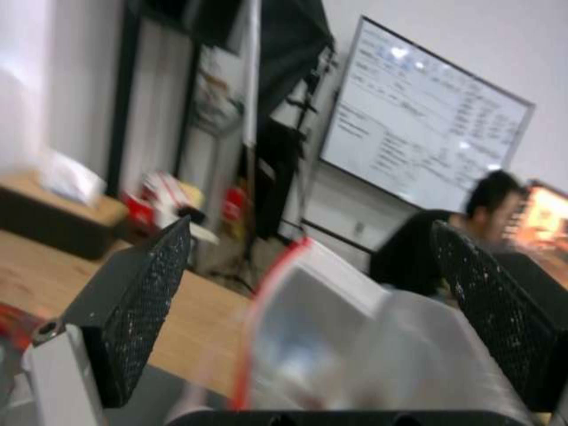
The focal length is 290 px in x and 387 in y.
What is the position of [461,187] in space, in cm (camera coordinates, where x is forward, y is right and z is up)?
(247.2, 154.5, 17.1)

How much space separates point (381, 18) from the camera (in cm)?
230.1

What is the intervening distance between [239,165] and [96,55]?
2040 mm

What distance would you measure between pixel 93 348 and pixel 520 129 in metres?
3.13

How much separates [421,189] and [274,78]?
1.83 metres

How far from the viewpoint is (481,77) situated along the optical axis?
7.725 feet

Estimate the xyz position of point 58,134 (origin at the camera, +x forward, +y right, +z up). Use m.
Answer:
(0.710, -0.563, 0.148)

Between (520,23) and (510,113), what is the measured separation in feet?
1.72

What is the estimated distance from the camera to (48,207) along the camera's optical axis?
585 millimetres

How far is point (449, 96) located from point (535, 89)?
75.1 cm

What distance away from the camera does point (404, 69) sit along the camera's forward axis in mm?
2269

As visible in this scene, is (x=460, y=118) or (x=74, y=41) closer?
(x=74, y=41)

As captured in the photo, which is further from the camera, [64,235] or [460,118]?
[460,118]

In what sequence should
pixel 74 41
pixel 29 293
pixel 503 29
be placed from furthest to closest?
1. pixel 503 29
2. pixel 74 41
3. pixel 29 293

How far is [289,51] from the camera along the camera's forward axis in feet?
3.79

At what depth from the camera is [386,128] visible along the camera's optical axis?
7.728 feet

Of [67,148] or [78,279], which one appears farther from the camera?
[67,148]

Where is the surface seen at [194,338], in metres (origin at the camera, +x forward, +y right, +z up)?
(0.579, -0.182, -0.190)

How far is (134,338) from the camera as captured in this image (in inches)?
3.18

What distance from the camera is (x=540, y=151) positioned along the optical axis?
247.0cm

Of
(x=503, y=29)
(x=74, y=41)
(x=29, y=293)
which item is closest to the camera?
(x=29, y=293)

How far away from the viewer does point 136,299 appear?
0.08 metres

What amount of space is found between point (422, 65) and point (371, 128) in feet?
1.75
